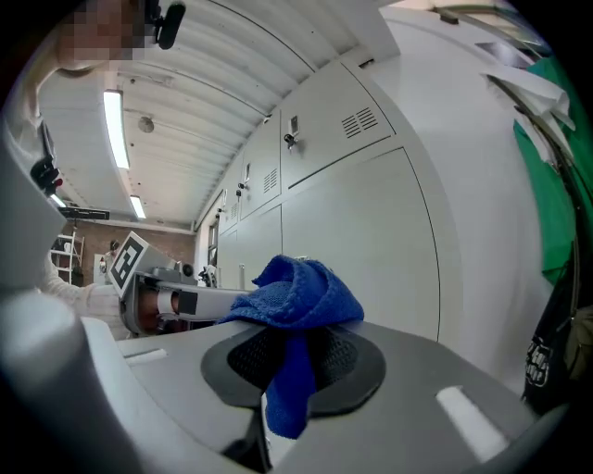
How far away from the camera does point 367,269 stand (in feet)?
0.648

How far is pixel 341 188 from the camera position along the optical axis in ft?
0.795

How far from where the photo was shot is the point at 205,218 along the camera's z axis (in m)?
3.465

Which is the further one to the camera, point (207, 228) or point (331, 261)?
point (207, 228)

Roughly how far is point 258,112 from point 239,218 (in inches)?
61.47

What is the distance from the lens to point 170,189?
7.471 ft

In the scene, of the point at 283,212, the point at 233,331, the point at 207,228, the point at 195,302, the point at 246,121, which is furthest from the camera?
the point at 207,228

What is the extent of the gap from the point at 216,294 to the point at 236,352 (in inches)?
3.39

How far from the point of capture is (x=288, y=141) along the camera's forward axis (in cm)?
33.3

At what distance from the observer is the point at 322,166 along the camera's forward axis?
27.7 centimetres

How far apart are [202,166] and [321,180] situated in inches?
101.72

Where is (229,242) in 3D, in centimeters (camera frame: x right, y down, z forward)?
(-30.9, 1.4, 61.0)

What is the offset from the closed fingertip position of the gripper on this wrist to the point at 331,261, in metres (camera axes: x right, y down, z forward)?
(0.069, -0.013, 0.136)

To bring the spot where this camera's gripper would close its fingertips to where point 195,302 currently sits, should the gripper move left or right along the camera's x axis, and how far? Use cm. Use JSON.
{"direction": "left", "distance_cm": 9.1}

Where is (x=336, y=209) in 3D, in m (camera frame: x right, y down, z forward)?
(0.074, -0.054, 0.246)

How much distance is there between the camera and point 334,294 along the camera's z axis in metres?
0.080

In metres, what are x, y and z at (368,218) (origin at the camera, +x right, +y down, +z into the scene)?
(0.113, -0.033, 0.204)

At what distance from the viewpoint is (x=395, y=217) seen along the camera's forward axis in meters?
0.175

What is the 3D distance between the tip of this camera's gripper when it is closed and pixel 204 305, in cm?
8.3

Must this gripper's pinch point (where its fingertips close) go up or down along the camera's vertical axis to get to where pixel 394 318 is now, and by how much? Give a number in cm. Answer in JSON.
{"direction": "down", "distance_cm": 5.8}

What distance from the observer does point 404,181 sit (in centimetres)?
16.7

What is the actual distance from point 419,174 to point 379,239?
113 mm

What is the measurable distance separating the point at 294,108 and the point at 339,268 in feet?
1.758

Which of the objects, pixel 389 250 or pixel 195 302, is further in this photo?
pixel 389 250

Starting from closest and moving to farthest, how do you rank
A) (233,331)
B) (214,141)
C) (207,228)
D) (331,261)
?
(233,331)
(331,261)
(214,141)
(207,228)

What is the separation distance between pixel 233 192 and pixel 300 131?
460 mm

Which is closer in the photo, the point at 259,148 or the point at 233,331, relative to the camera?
the point at 233,331
